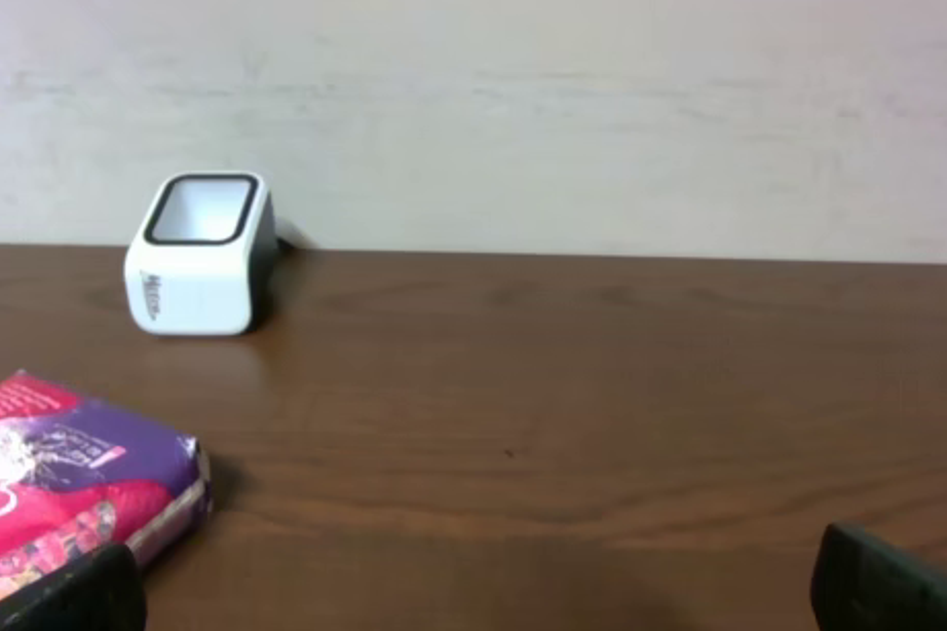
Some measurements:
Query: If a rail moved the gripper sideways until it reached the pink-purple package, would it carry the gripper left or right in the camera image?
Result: Left.
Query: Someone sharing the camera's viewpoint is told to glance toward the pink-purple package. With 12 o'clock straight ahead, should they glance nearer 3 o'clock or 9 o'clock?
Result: 9 o'clock.
